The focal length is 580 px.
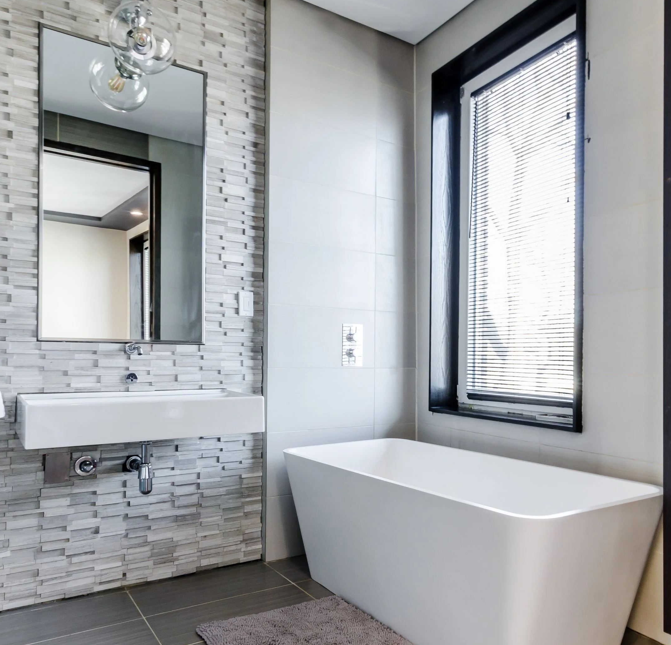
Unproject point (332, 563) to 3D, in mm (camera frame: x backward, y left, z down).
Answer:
(-2402, 10, 1016)

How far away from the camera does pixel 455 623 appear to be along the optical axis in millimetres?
1761

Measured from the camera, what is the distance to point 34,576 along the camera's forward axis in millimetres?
2332

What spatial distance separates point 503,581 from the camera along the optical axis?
5.15 ft

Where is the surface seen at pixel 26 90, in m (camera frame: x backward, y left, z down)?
(-2.41, 1.26, -0.94)

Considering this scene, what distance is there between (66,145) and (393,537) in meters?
2.09

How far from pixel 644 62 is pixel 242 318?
6.55ft

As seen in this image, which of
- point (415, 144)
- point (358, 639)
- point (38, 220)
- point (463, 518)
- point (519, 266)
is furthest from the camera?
point (415, 144)

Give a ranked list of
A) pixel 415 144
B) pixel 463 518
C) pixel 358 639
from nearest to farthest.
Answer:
pixel 463 518 < pixel 358 639 < pixel 415 144

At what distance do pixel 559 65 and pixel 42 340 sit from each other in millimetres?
2575

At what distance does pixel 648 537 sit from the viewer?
183 cm

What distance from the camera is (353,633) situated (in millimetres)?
2036

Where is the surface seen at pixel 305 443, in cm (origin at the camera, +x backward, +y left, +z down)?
(-296, 15, 62)

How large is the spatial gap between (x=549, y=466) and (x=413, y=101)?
7.40 ft

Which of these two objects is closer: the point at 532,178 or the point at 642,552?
the point at 642,552

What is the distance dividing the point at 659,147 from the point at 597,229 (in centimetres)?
37

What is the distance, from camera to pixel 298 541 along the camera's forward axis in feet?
9.65

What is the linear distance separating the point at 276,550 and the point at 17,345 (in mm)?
1529

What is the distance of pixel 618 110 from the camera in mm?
2275

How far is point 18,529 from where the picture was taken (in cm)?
231

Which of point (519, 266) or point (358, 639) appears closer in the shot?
point (358, 639)

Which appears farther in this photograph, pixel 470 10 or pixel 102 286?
pixel 470 10

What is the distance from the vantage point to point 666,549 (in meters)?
1.91
